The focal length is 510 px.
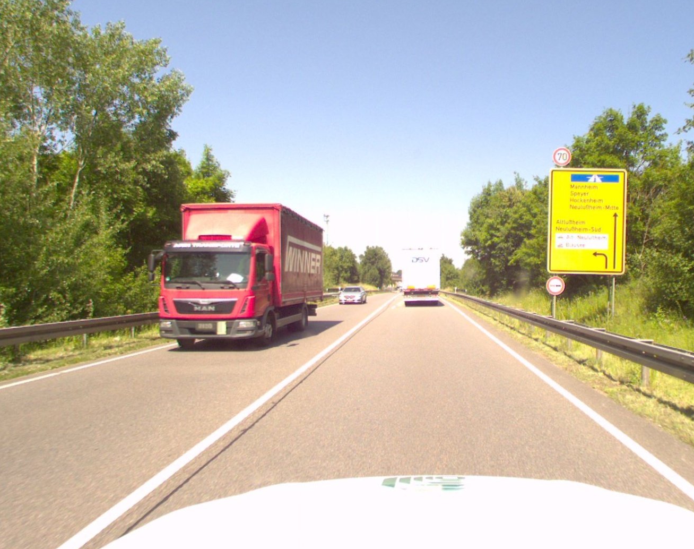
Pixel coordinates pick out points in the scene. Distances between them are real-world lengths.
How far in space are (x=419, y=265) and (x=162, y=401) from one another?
91.7ft

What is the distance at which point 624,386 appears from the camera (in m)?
6.80

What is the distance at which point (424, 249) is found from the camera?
112 ft

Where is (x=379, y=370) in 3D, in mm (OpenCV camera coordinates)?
(630, 1697, 9213)

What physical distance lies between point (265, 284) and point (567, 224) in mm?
9900

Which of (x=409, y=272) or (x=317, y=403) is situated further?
(x=409, y=272)

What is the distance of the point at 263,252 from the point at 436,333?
588cm

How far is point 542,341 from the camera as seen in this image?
41.0 ft

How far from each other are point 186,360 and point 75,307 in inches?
273

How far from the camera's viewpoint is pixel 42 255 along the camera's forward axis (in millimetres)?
14985

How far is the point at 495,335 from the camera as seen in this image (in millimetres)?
14612

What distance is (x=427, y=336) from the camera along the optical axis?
14.9 metres

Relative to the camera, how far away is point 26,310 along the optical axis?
16.6 m

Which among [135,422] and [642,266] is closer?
[135,422]

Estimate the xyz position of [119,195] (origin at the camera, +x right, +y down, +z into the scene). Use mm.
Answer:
(-8717, -3048, 21644)

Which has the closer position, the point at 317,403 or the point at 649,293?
the point at 317,403

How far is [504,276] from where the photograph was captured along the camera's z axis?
143ft

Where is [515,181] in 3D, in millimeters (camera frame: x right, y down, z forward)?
(18049, -9693, 52581)

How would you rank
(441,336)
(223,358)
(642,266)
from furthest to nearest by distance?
(642,266) → (441,336) → (223,358)

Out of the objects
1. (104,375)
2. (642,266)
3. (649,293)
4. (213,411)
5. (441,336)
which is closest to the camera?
(213,411)

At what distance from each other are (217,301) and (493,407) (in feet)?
28.1

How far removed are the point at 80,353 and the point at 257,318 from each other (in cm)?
370

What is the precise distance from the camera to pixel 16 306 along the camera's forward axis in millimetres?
14945
